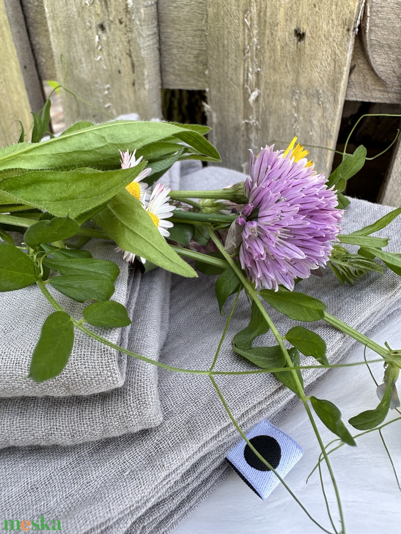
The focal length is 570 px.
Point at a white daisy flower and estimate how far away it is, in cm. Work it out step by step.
Position in the image: (161, 208)
Edges: (158, 184), (163, 236)
Size in pixels = sqrt((163 - 158)^2 + (236 - 184)^2) = 52 px
True size ≈ 1.4 cm
Depth = focal length * true size / size in pixels = 570 * 1.4 / 52 = 15.3 cm
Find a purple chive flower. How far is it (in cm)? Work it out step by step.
Position in the image: (286, 218)
Edges: (276, 290), (295, 137)
Size in pixels = sqrt((295 - 276)^2 + (290 - 137)^2) = 154 px
True size ≈ 3.8 cm
Depth = focal length * true size / size in pixels = 570 * 3.8 / 154 = 14.1 cm
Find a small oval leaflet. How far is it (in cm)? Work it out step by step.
Position in the image: (52, 347)
Edges: (40, 381), (65, 311)
Size in pixels = sqrt((65 - 40)^2 + (381 - 311)^2) = 74 px
True size ≈ 1.5 cm
Depth = focal length * true size / size in pixels = 570 * 1.5 / 74 = 11.6 cm
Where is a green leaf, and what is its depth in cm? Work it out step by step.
Position in the image: (139, 232)
Edges: (107, 205), (196, 275)
Size in pixels = sqrt((196 - 107)^2 + (275 - 205)^2) = 113 px
True size ≈ 2.7 cm
Depth = focal length * true size / size in pixels = 570 * 2.7 / 113 = 13.6 cm
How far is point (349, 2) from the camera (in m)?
0.183
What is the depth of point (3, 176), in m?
0.142
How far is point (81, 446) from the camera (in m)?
0.136
